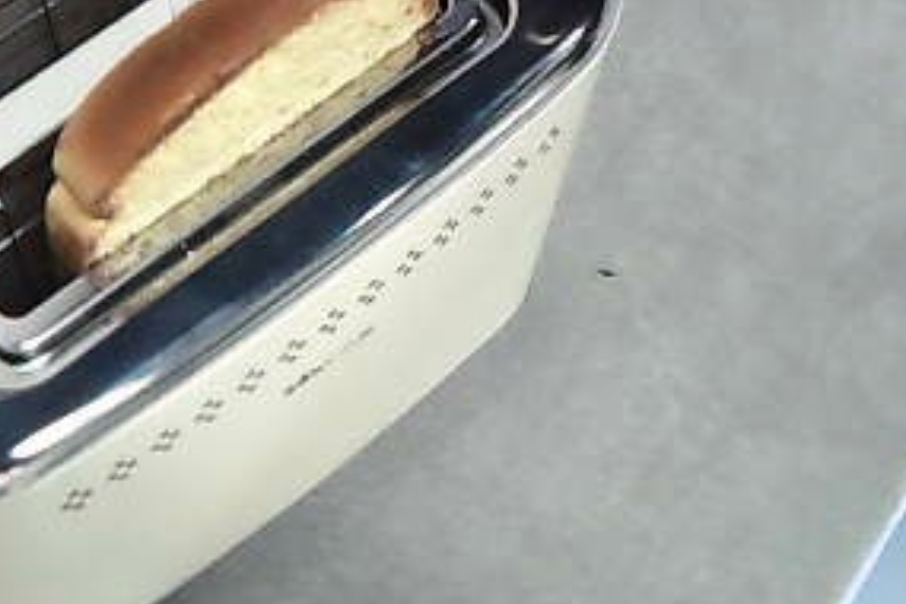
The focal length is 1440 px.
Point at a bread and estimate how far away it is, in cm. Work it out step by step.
Location: (268, 55)
Edge pixels: (181, 17), (283, 155)
Size in the image = √((283 - 181)² + (155 - 17)²) = 172 px
Real size ≈ 4.1 cm
Depth = focal length × real size / size in the image = 1440 × 4.1 / 172 = 34.3 cm
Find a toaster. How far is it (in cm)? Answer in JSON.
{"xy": [49, 443], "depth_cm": 32.2}
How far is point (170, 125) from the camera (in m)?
0.325
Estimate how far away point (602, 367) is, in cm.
51.8
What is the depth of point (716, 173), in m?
0.546
